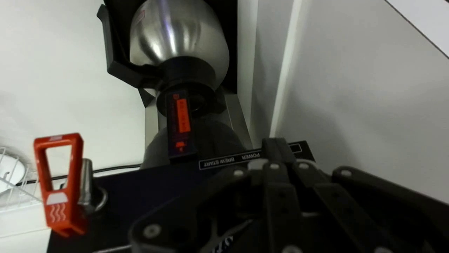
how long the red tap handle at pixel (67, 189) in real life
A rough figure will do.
~66 mm

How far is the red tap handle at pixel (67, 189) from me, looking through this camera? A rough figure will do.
~156 mm

